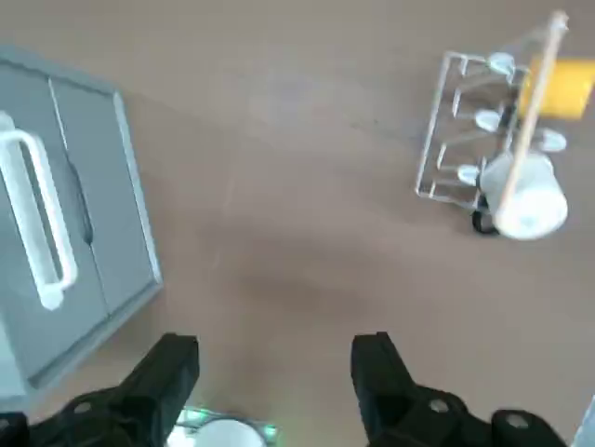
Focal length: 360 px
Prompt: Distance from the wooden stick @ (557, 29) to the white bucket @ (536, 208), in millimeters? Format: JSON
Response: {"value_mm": 207}

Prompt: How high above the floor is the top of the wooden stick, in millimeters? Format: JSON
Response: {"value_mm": 175}

